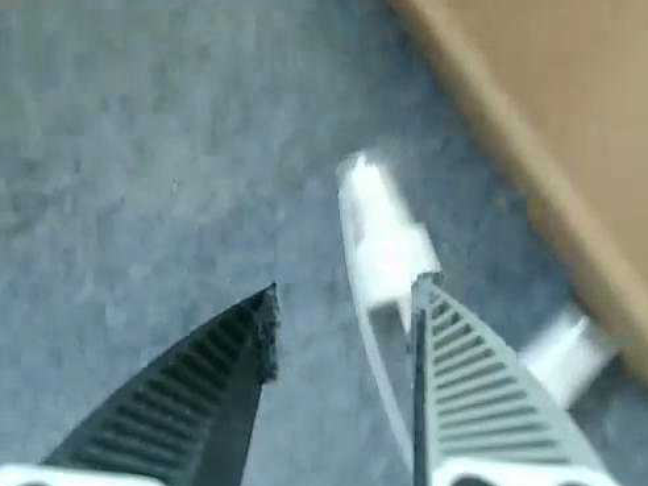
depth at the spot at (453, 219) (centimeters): 18
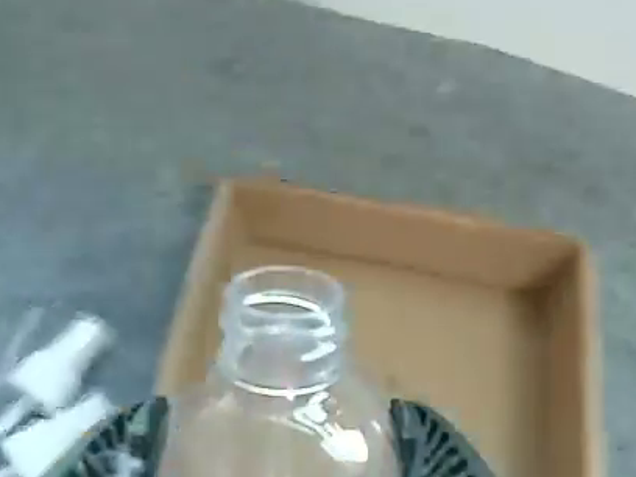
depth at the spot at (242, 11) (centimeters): 42
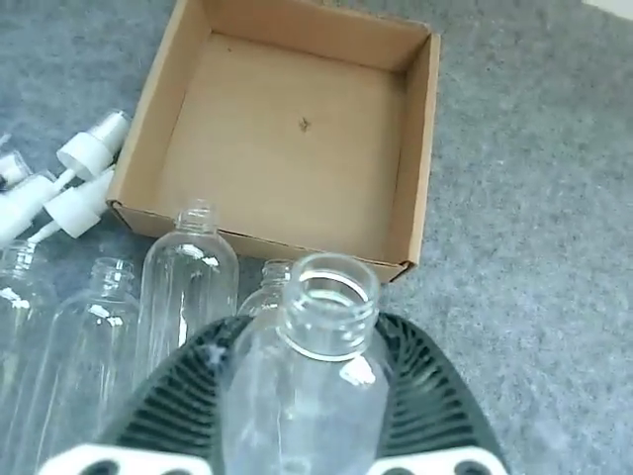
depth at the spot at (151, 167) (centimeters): 24
